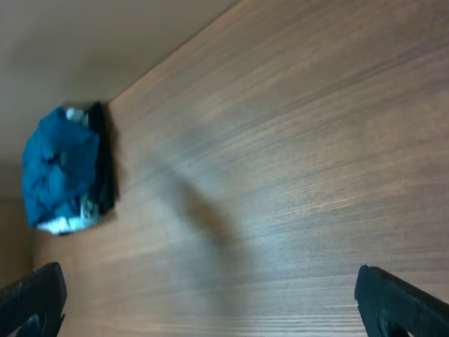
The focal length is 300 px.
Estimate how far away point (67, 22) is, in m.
0.487
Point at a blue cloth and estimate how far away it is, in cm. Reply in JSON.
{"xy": [63, 145], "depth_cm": 65.9}
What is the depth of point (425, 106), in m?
0.345
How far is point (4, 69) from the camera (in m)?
0.556
